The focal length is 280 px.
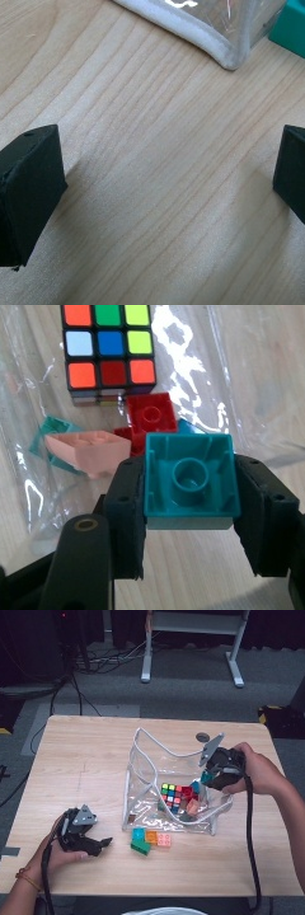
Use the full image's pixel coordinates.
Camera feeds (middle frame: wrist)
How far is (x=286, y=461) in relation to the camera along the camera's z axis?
0.879ft

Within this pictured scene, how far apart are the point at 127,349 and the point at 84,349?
2.6cm

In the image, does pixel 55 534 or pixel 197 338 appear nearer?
pixel 55 534

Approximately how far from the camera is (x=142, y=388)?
0.592 feet

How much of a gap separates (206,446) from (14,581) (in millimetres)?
70

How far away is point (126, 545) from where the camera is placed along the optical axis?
0.073 m

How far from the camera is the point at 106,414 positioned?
0.749ft

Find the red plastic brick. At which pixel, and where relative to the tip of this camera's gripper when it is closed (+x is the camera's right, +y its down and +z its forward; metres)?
[151,416], offset (-0.015, -0.036, 0.089)

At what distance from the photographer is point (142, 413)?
195 mm

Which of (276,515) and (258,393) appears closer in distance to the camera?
(276,515)

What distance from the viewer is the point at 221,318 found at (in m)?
0.251

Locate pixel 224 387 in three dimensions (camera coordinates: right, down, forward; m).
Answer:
(0.067, -0.065, 0.252)

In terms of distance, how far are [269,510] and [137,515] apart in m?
0.035

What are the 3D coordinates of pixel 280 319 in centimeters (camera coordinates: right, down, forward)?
(12.6, -13.7, 26.6)

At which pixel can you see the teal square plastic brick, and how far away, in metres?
(189, 478), 0.102 metres

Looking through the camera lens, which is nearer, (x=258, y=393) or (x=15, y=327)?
(x=15, y=327)

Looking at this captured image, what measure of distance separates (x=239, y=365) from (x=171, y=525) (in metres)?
0.211

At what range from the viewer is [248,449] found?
0.258 meters

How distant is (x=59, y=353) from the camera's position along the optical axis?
22.0cm
